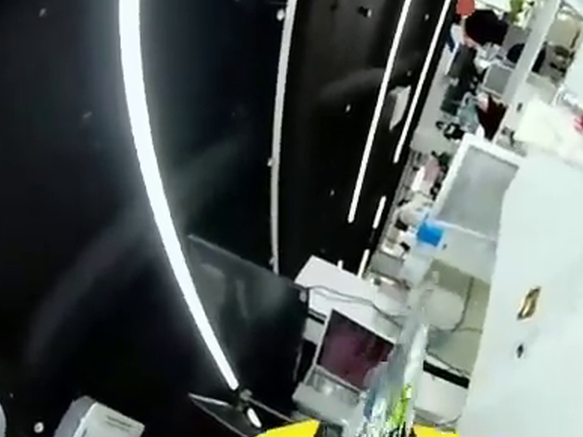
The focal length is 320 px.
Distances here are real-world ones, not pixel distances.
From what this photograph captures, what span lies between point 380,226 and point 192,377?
14.928ft

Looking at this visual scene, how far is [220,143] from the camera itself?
2759 mm

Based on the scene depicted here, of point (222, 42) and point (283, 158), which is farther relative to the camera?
point (283, 158)

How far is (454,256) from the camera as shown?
9.156 ft

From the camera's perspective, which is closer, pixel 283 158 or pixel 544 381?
pixel 544 381

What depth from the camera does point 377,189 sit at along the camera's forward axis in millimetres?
5993

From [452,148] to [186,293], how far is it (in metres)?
4.828

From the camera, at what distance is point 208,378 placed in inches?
141.48

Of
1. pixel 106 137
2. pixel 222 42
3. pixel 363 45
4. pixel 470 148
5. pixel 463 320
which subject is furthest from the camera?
pixel 363 45

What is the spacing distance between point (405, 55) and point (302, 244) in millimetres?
3761

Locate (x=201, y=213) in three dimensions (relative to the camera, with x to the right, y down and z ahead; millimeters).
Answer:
(-854, -73, 2934)

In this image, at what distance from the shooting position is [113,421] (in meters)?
1.974

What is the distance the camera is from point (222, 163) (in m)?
2.885

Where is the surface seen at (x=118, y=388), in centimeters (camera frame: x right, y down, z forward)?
(-173.4, 143.8, 237.8)

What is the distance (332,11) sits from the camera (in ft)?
9.867

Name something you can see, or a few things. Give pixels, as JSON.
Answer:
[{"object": "thin flat packet", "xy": [387, 431]}]

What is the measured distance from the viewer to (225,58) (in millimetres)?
2325

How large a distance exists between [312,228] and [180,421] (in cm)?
345.3
